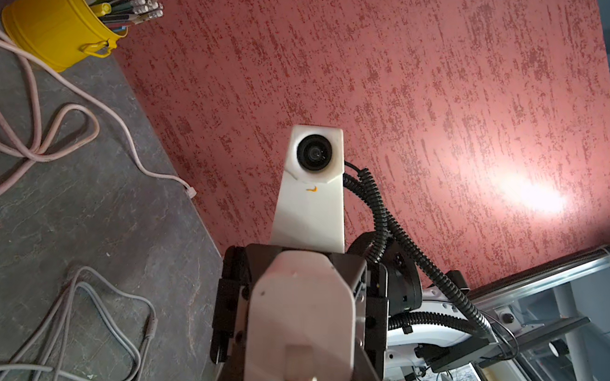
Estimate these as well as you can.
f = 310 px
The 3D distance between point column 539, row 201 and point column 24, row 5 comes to 103.8 cm.
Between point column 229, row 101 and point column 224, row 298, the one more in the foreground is point column 224, row 298.
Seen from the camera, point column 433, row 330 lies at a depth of 38.5 cm.
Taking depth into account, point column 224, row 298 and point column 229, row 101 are 58.7 cm apart.
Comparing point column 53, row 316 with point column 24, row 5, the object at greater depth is point column 24, row 5.
